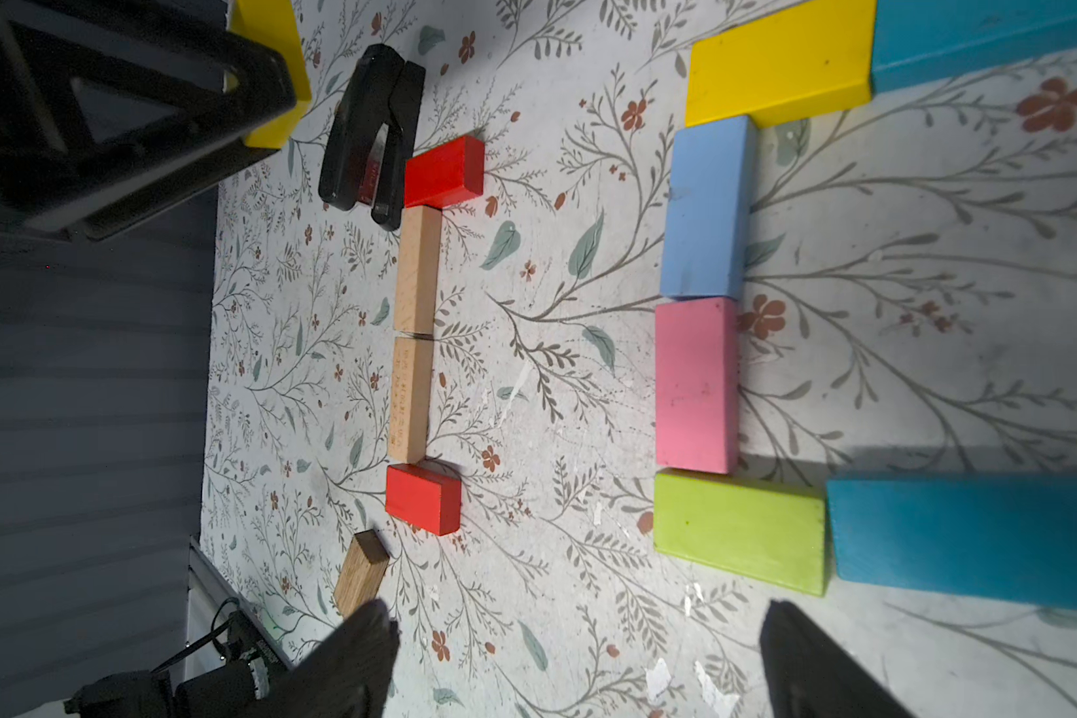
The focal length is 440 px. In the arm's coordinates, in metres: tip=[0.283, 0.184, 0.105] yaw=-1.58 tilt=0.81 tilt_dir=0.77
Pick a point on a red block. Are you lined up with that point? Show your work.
Red block: at (424, 494)
Going straight down, the gripper lands at: (716, 538)
Gap right in the picture ≈ -0.182 m
Gap up in the picture ≈ -0.005 m (as if seen from straight overhead; perspective puts the point's pixel above the landing spot)
Picture right, in the arm's axes = (cos(yaw), sin(yaw)) = (cos(-1.58), sin(-1.58)) = (-0.009, -1.000)
Picture up, in the arm's axes = (-sin(yaw), cos(yaw)) = (1.000, -0.009)
Move = gap right * picture right + gap up * picture up = -0.182 * (-0.009, -1.000) + (-0.005) * (1.000, -0.009) = (-0.003, 0.182) m
Goal = tip + move = (0.283, 0.184) + (-0.003, 0.182) = (0.280, 0.366) m
Distance to move = sqrt((-0.003)^2 + 0.182^2) = 0.182 m
Lined up (within 0.02 m)? 0.182 >= 0.02, so no
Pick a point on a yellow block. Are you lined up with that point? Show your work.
Yellow block: at (786, 69)
Going straight down, the gripper lands at: (716, 538)
Gap right in the picture ≈ 0.029 m
Gap up in the picture ≈ 0.152 m
Picture right, in the arm's axes = (cos(yaw), sin(yaw)) = (cos(-1.58), sin(-1.58)) = (-0.009, -1.000)
Picture up, in the arm's axes = (-sin(yaw), cos(yaw)) = (1.000, -0.009)
Move = gap right * picture right + gap up * picture up = 0.029 * (-0.009, -1.000) + 0.152 * (1.000, -0.009) = (0.152, -0.030) m
Goal = tip + move = (0.283, 0.184) + (0.152, -0.030) = (0.435, 0.154) m
Distance to move = sqrt(0.152^2 + (-0.030)^2) = 0.155 m
Lined up (within 0.02 m)? 0.155 >= 0.02, so no
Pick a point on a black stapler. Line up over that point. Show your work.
Black stapler: at (380, 99)
Going straight down, the gripper lands at: (716, 538)
Gap right in the picture ≈ -0.210 m
Gap up in the picture ≈ 0.230 m
Picture right, in the arm's axes = (cos(yaw), sin(yaw)) = (cos(-1.58), sin(-1.58)) = (-0.009, -1.000)
Picture up, in the arm's axes = (-sin(yaw), cos(yaw)) = (1.000, -0.009)
Move = gap right * picture right + gap up * picture up = -0.210 * (-0.009, -1.000) + 0.230 * (1.000, -0.009) = (0.232, 0.208) m
Goal = tip + move = (0.283, 0.184) + (0.232, 0.208) = (0.515, 0.392) m
Distance to move = sqrt(0.232^2 + 0.208^2) = 0.312 m
Lined up before the move (within 0.02 m)? 0.312 >= 0.02, so no
